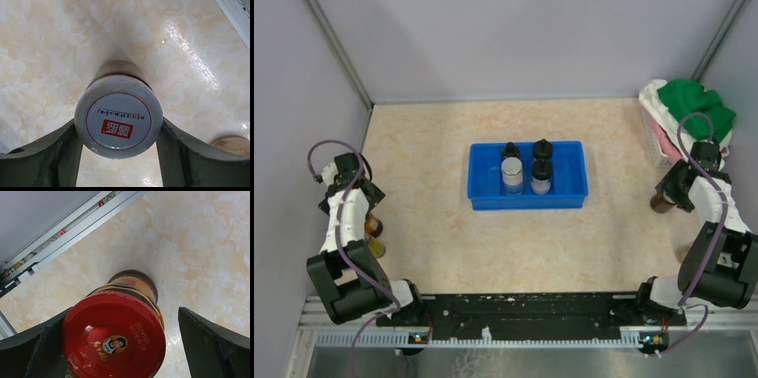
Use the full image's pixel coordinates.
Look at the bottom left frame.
the red-lid jar located at (113, 339) offset from gripper (L/R) (centimeters; use signs: + is right): -0.8
